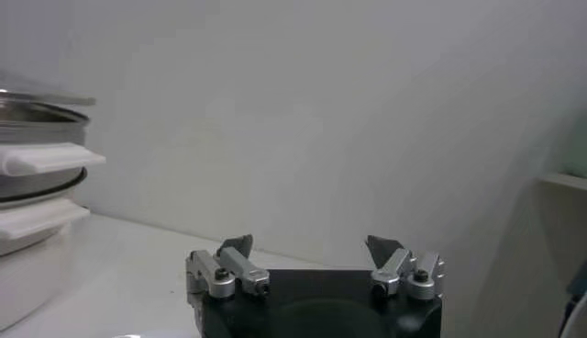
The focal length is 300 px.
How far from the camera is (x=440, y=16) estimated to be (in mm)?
517

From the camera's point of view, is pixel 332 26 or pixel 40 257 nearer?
pixel 40 257

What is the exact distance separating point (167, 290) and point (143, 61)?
42.6 centimetres

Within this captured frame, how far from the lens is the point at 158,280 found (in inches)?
18.02

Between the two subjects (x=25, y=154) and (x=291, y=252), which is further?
(x=291, y=252)

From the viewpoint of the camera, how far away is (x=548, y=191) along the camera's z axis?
0.555 metres

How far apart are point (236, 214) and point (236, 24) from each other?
0.363 m

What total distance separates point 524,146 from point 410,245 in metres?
0.276

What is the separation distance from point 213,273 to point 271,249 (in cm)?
48.2

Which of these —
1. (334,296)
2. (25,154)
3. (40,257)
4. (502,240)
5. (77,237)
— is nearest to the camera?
(334,296)

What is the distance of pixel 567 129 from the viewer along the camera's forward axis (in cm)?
53.2

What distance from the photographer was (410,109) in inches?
21.62

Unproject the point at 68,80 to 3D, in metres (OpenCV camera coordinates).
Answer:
(-0.458, -0.180, 0.596)

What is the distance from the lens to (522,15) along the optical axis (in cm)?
50.6

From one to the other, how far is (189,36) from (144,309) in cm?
46.9

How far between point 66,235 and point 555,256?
0.819 meters

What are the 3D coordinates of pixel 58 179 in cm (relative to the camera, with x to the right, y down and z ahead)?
(-25.8, 1.0, 32.1)

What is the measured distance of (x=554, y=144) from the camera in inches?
21.22

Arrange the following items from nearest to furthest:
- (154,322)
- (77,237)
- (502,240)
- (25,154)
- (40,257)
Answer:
(25,154) < (40,257) < (154,322) < (77,237) < (502,240)

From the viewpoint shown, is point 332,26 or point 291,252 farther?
point 291,252

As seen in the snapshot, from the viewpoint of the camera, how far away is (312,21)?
53.8cm

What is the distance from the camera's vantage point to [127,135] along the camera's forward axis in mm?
599

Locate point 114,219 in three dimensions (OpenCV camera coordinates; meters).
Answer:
(-0.377, 0.100, 0.615)
